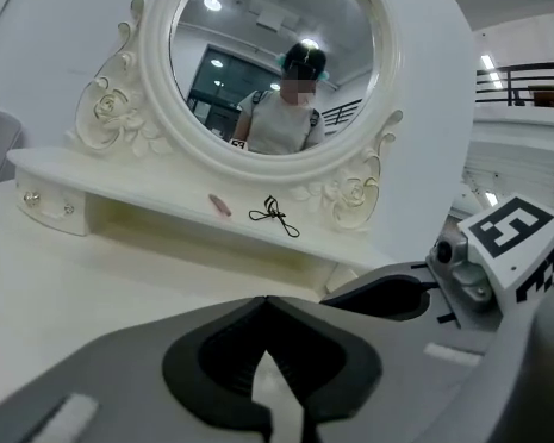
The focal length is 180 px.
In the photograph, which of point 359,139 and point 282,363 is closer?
point 282,363

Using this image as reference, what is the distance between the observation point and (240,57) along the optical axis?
2.525 m

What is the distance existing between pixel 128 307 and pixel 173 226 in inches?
7.02

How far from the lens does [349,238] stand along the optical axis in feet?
1.328

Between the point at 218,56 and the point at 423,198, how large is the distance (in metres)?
3.843

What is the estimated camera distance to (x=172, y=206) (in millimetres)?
200

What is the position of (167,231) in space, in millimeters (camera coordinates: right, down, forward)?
(-202, 21, 300)

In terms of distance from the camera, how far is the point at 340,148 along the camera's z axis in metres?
0.329

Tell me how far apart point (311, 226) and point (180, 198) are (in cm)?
25.8

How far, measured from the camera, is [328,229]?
405 mm

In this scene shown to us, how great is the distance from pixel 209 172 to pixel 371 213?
0.375 m

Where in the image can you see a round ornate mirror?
[271, 41]

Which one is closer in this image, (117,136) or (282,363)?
(282,363)

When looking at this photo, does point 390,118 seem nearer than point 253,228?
No

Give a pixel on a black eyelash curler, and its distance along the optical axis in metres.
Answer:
(273, 212), 0.314 metres

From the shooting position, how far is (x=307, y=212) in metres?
0.377

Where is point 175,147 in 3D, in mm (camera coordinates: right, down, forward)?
(-172, -126, 265)

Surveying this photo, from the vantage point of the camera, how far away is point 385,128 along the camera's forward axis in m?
0.347

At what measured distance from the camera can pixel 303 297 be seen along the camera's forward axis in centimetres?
29.0
